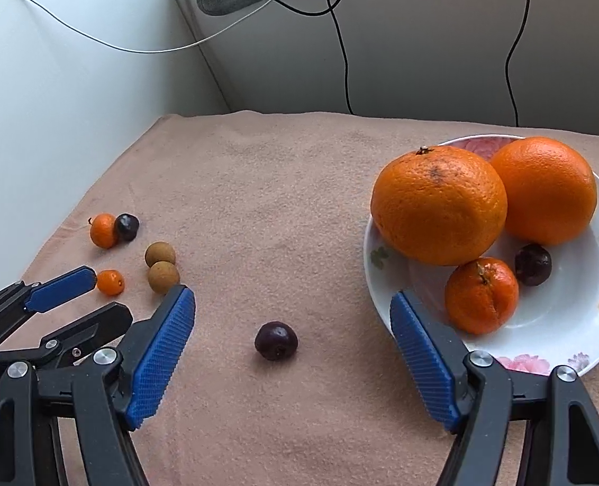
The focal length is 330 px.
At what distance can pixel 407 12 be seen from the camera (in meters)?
0.299

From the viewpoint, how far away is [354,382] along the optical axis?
167 mm

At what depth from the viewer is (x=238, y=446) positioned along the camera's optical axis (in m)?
0.158

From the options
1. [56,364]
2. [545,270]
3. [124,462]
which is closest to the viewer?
[124,462]

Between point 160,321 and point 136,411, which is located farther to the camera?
point 160,321

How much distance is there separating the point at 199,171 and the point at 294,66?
237mm

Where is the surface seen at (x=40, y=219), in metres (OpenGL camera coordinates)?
(-0.330, 0.020, -0.319)

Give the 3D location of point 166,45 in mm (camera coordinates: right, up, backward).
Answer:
(-215, 314, -423)

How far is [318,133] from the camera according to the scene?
0.307m

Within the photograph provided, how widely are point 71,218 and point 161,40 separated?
308 mm

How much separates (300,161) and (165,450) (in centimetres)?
25.6

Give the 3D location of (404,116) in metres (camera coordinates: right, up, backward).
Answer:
(0.150, 0.177, -0.421)

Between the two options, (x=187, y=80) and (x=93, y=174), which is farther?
(x=187, y=80)

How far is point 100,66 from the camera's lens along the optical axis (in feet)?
1.110

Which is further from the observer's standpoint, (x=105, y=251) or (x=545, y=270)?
(x=105, y=251)

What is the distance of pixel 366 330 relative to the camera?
18.4cm

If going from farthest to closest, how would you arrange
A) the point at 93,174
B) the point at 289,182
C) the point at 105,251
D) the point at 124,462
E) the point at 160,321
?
1. the point at 93,174
2. the point at 105,251
3. the point at 289,182
4. the point at 160,321
5. the point at 124,462

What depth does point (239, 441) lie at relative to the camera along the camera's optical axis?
0.525 ft

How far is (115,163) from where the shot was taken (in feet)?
1.328

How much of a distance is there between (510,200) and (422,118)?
30.7cm

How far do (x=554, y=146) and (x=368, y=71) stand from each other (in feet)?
1.034

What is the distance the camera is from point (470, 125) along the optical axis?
26.1 cm

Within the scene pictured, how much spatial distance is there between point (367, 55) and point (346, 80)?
50 mm
